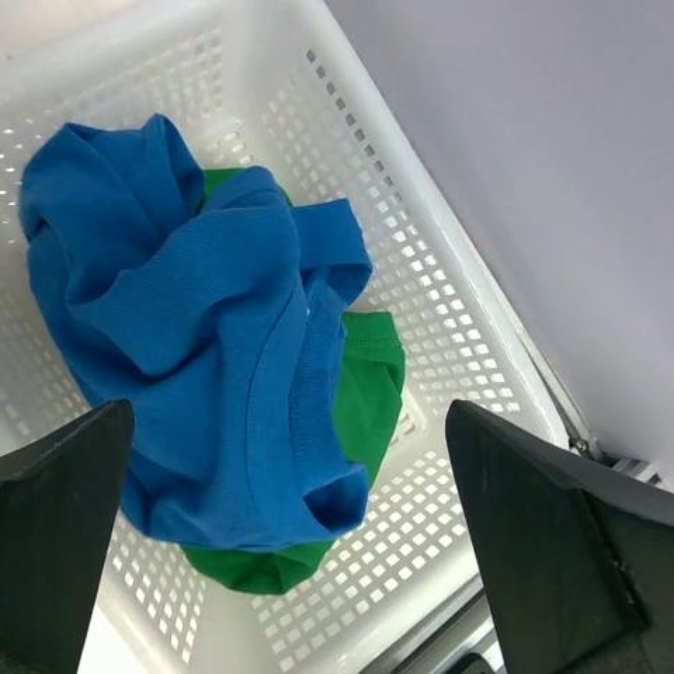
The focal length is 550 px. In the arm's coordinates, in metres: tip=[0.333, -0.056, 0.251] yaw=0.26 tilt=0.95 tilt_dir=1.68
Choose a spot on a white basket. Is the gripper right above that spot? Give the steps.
White basket: at (458, 281)
Where the gripper would land: (239, 398)
Gap right in the picture: about 0.131 m
Gap up in the picture: about 0.065 m
Picture right, in the arm's axes = (cos(yaw), sin(yaw)) = (cos(0.26), sin(0.26)) = (0.966, 0.257)
Picture up, in the arm's axes = (-sin(yaw), cos(yaw)) = (-0.257, 0.966)
Move = gap right * picture right + gap up * picture up = 0.131 * (0.966, 0.257) + 0.065 * (-0.257, 0.966) = (0.110, 0.096) m
Target = tip + move = (0.333, -0.056) + (0.110, 0.096) = (0.443, 0.040) m
Length of the move = sqrt(0.110^2 + 0.096^2) = 0.146 m
Lined up (within 0.02 m)? 0.146 >= 0.02, so no
